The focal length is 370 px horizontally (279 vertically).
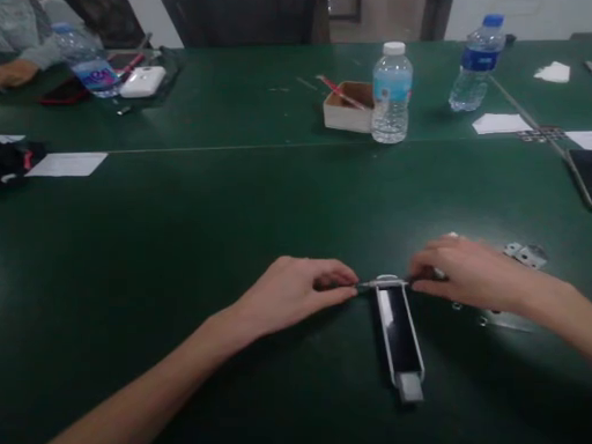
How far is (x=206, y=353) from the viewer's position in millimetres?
338

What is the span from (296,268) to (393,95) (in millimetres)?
378

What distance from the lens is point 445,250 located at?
13.56 inches

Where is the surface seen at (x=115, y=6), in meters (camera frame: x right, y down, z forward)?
(-0.707, -1.110, 1.338)

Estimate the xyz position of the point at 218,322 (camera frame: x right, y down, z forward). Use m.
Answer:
(-0.062, 0.108, 0.352)

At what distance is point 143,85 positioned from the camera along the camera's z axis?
33.16 inches

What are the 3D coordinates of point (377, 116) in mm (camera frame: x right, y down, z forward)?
(143, -242, 597)

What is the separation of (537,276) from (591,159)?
41.0cm

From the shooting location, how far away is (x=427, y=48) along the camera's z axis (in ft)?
2.680

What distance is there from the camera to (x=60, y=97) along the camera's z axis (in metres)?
0.884

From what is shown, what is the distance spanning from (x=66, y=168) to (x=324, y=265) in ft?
1.742

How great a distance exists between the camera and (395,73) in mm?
488

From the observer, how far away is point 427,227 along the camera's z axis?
0.524 meters

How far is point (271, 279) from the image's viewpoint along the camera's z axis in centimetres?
36.6

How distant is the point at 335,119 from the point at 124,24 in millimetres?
1290

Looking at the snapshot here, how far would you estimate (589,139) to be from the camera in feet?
1.862
